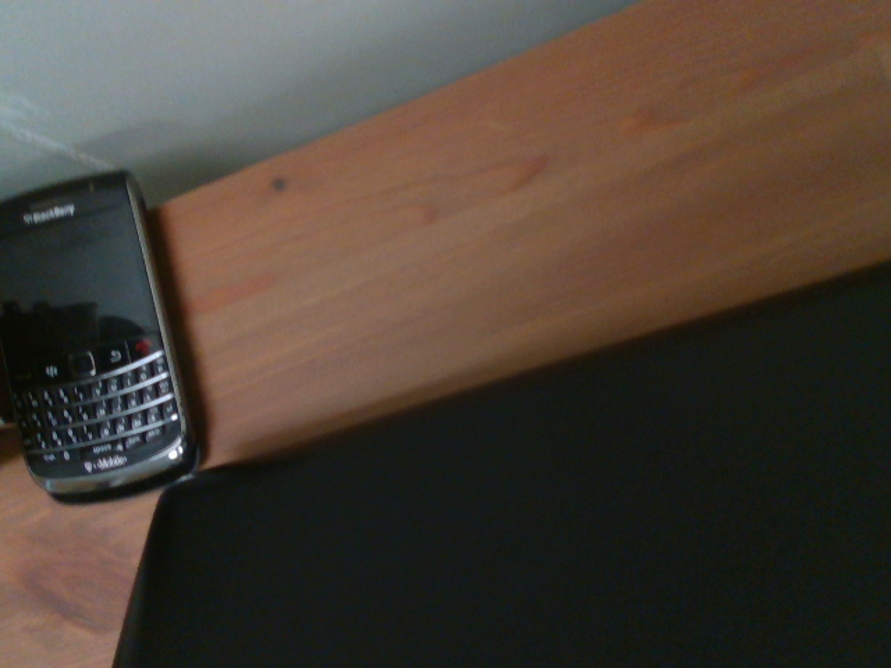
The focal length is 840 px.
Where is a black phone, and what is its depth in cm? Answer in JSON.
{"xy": [91, 341], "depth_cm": 28.1}
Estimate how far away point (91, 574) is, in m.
0.29
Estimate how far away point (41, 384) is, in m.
0.28
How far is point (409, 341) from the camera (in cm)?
28.4
